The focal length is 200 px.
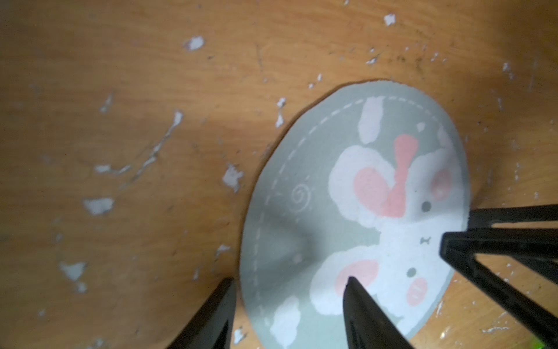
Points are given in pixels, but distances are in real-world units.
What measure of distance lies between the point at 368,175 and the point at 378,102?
0.04 metres

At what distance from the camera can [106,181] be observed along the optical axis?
7.3cm

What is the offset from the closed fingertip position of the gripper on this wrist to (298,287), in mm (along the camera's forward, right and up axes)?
(14, 9, -9)

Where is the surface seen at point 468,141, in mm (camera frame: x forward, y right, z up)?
(142, 137, 22)

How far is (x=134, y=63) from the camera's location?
72 mm

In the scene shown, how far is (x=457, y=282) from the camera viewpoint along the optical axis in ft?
0.54

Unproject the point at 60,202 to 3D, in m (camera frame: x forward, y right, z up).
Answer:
(0.070, -0.079, -0.010)

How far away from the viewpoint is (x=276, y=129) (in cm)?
9.3

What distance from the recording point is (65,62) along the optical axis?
0.215 ft

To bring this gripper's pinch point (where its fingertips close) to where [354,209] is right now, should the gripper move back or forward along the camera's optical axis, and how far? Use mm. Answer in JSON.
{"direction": "forward", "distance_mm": 19}

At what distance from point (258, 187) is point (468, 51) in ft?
0.54

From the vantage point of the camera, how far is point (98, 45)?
68 millimetres

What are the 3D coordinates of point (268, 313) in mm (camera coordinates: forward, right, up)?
(105, -7, -70)

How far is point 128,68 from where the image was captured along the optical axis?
0.234 ft

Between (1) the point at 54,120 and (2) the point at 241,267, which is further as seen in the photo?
(2) the point at 241,267

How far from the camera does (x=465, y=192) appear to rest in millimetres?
149

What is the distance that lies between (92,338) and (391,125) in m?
0.17

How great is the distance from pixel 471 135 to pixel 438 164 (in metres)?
0.04

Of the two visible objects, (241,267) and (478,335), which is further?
(478,335)

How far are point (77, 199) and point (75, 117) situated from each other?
0.03 meters

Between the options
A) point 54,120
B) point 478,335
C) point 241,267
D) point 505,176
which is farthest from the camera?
point 478,335

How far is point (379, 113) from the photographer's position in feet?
0.37

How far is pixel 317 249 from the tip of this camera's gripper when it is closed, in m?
0.03

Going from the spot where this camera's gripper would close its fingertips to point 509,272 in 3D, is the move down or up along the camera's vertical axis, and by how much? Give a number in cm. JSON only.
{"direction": "down", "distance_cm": 4.2}

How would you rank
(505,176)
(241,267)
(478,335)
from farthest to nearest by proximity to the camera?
(478,335)
(505,176)
(241,267)

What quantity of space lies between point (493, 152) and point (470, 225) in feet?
0.19
